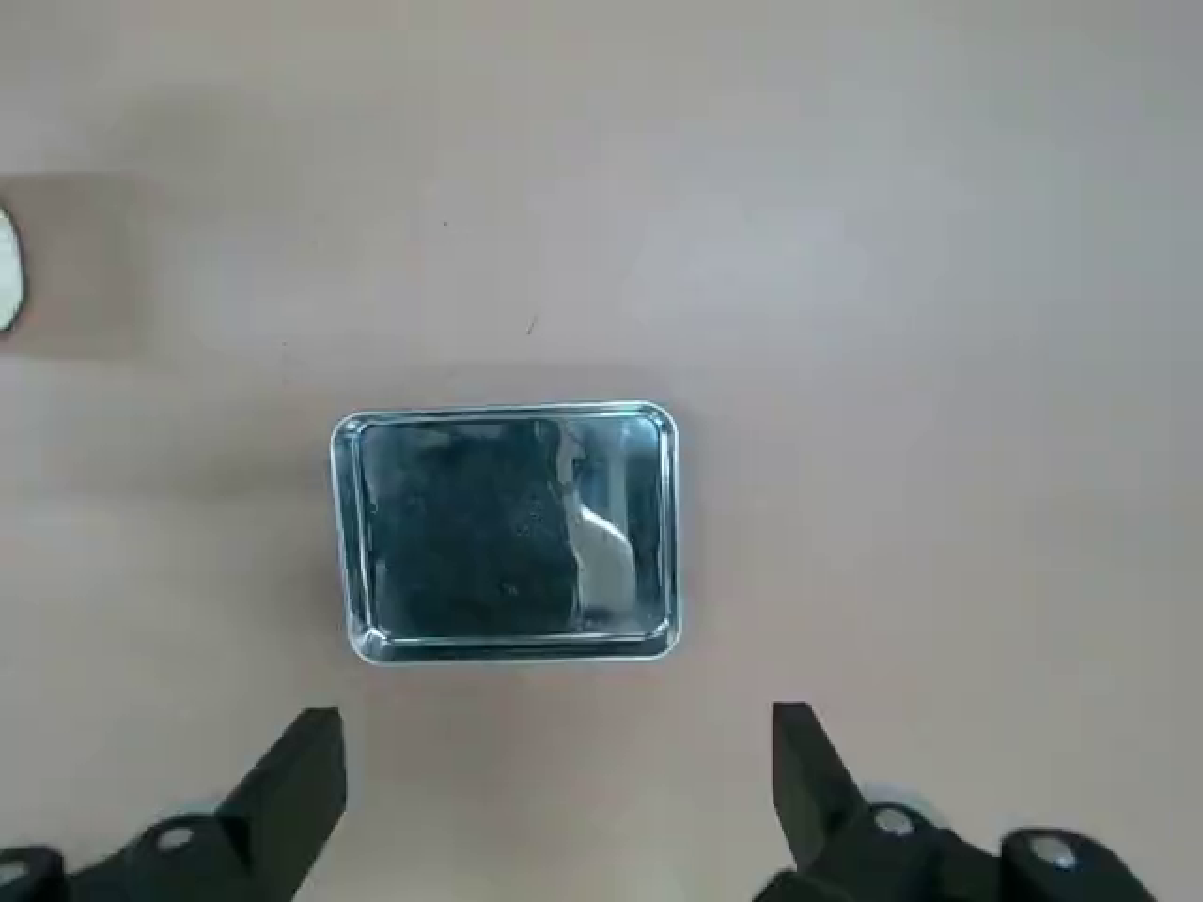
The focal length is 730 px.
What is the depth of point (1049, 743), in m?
0.594
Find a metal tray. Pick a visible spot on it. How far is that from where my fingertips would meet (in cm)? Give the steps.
Where the fingertips would meet: pixel (564, 709), depth ≈ 15.6 cm
Metal tray: pixel (508, 534), depth ≈ 57.6 cm
Ahead = object depth - fingertip depth = 57.6 - 15.6 = 42.0 cm
Right of the fingertips ≈ -6.7 cm
Down from the fingertips ≈ 0.9 cm
Straight-line distance = √(ahead² + right² + down²) = √(42.0² + (-6.7)² + 0.9²) = 42.5 cm
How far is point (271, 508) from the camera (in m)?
0.584
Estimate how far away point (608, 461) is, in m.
0.565
